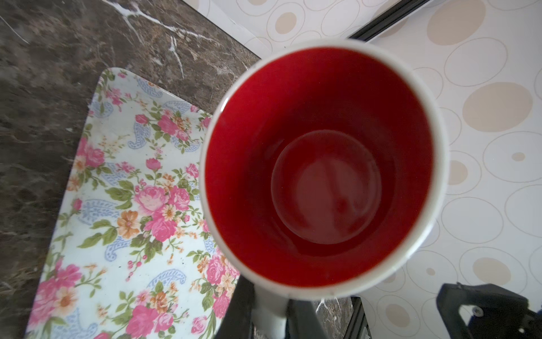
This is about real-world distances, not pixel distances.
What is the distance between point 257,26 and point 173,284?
0.542 metres

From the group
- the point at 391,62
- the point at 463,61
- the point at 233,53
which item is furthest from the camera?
the point at 463,61

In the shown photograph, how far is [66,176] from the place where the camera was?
16.7 cm

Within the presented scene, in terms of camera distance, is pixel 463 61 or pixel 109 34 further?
pixel 463 61

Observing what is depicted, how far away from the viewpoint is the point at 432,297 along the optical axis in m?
0.505

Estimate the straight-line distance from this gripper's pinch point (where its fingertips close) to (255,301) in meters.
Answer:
0.020

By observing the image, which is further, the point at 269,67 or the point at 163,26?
the point at 163,26

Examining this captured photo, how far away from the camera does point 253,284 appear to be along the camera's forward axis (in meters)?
0.079

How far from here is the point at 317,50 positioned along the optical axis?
0.069 meters

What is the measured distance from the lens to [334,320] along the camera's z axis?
17.64 inches

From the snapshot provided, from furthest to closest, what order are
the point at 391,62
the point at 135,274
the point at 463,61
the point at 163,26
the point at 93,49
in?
the point at 463,61 > the point at 163,26 > the point at 93,49 > the point at 135,274 > the point at 391,62

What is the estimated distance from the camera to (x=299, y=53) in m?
0.071

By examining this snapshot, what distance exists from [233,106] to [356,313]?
0.685 metres

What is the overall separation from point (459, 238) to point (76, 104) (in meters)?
0.759

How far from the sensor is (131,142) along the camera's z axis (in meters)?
0.213

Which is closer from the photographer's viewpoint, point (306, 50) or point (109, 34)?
point (306, 50)

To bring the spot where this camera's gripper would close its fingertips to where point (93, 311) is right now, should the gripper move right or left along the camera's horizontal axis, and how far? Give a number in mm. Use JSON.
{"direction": "left", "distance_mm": 143}

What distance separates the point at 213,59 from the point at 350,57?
373 millimetres

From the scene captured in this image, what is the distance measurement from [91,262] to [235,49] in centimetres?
44.5

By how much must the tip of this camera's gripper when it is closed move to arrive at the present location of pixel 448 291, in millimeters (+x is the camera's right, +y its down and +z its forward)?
(116, 22, 27)

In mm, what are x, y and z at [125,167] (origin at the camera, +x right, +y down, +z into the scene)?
(-152, -2, 202)

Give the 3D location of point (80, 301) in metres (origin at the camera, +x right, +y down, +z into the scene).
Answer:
(-0.151, 0.098, 0.151)

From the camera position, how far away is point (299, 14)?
1.584ft

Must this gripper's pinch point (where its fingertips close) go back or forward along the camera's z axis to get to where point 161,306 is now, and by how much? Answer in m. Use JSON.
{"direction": "forward", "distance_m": 0.097}

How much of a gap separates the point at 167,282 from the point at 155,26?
0.333 m

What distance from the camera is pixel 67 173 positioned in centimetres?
16.8

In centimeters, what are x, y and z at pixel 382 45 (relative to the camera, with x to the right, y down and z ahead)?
(34.0, -34.8, 56.6)
